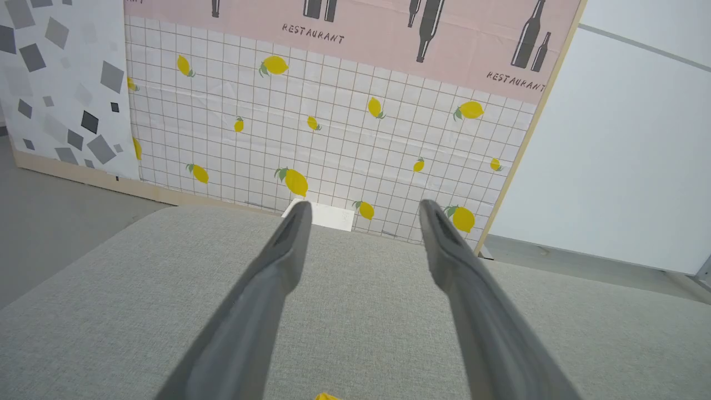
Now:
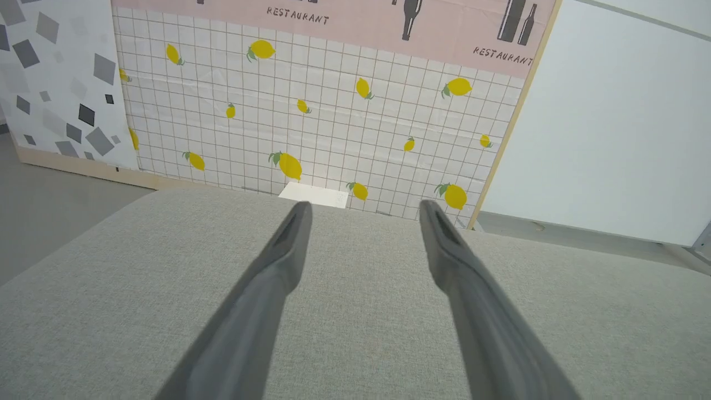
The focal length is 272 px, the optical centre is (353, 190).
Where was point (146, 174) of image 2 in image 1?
[147, 185]
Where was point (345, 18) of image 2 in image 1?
[360, 38]
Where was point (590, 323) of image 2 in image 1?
[627, 369]
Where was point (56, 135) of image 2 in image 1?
[57, 141]
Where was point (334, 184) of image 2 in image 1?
[340, 202]
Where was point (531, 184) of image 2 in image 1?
[538, 208]
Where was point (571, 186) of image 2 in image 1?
[577, 211]
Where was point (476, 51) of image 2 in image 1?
[490, 76]
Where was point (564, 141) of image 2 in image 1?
[571, 166]
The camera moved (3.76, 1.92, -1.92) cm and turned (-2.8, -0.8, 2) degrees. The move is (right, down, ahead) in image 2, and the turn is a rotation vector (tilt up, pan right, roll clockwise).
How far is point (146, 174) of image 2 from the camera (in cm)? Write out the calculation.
Same point in image 1: (147, 185)
Lens distortion: small
Without the rotation = (147, 185) rotated by (2.8, 0.8, -2) degrees = (152, 179)
Disparity in x = 152 - 146 = 6 px, too small to triangulate
Depth ≈ 106.1 cm
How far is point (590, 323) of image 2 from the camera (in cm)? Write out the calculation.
Same point in image 1: (627, 369)
Lens distortion: too large to triangulate
Depth ≈ 30.2 cm
